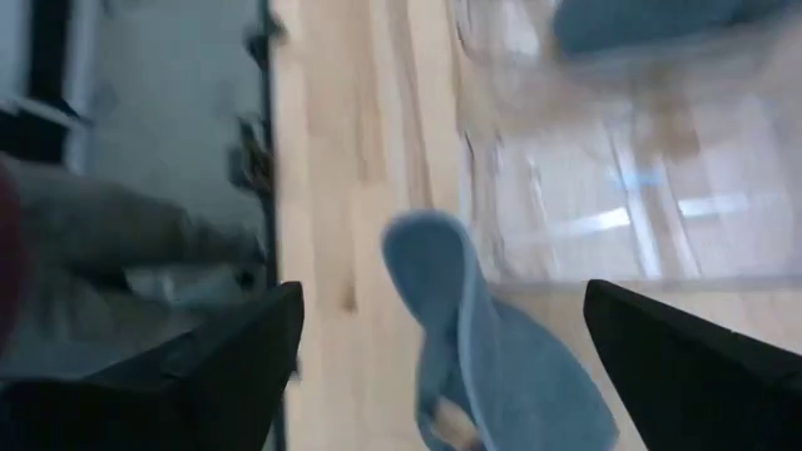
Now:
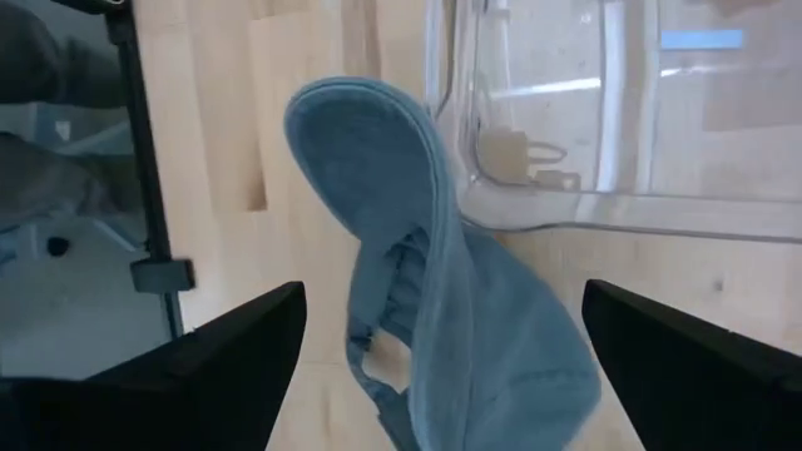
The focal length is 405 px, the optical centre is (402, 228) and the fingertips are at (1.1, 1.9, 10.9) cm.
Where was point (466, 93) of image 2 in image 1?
[487, 218]
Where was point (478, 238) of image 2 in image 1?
[505, 307]
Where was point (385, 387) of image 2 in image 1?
[446, 445]
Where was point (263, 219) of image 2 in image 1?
[354, 318]
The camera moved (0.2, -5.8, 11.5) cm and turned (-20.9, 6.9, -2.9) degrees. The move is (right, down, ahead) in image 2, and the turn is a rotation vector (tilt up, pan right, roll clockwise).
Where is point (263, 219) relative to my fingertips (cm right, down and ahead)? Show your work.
In image 1: (354, 318)
Lens distortion: small
Without the rotation = (354, 318) rotated by (20.9, -6.9, 2.9) degrees = (303, 165)
Parallax in y = 165 - 219 = -54 px
Pixels from centre = 165 - 228 = -63 px
Depth = (focal length * move down - pixels from centre * move ahead) / parallax = (405 * (-5.8) - (-63) * 11.5) / (-54) = (-2349 - (-724.5)) / (-54) = -1624.5 / (-54) = 30.1 cm
Right of the camera = (x - centre x) * depth / focal length = (263 - 402) * 30.1 / 405 = -10.3 cm
Down from the camera = (y - centre y) * depth / focal length = (219 - 228) * 30.1 / 405 = -0.7 cm
From the fingertips = (right, down, depth) - fingertips = (-10.3, -0.7, 30.1) - (1.1, 1.9, 10.9) = (-11.4, -2.6, 19.2) cm
Between the fingers? no
